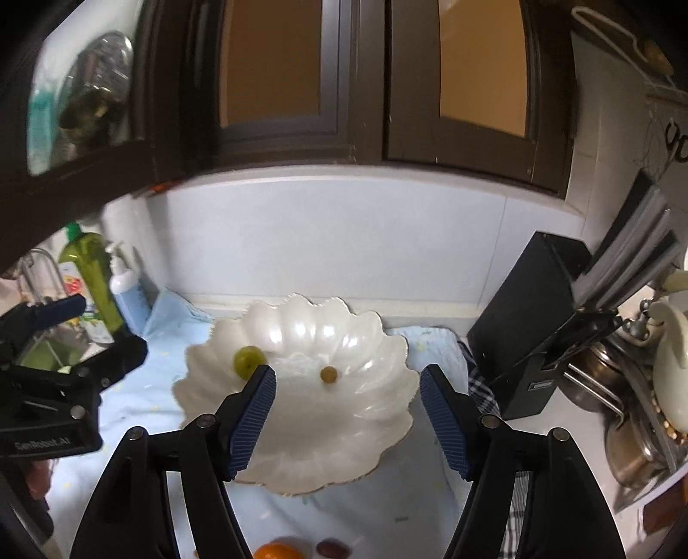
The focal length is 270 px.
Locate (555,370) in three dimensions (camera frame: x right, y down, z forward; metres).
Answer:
(0.254, 0.091, 0.242)

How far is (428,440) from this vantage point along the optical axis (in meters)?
0.270

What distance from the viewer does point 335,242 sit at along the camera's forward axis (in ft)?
1.184

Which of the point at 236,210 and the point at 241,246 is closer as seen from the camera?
the point at 236,210

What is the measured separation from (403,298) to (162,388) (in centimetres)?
40.2

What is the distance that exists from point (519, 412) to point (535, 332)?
0.133 metres

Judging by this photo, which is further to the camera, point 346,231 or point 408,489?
point 346,231

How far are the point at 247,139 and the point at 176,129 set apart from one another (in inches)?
5.80

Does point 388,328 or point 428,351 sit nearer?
point 428,351

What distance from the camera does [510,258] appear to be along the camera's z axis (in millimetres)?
360

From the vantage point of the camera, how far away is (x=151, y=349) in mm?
367

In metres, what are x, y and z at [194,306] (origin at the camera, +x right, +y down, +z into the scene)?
(-0.274, 0.019, 0.418)

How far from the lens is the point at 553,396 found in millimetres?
304

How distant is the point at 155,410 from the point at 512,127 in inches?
27.62

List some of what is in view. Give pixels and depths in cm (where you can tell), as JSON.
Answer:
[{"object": "black knife block", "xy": [529, 327], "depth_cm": 23.7}, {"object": "white scalloped bowl", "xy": [301, 452], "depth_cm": 25.3}, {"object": "small brownish fruit", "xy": [328, 374], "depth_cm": 33.2}, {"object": "round green fruit", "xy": [248, 361], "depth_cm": 31.2}, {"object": "orange fruit", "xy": [277, 551]}]

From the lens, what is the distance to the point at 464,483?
21.6cm

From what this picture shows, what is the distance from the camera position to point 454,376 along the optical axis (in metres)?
0.328

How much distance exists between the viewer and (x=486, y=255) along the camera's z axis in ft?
1.185
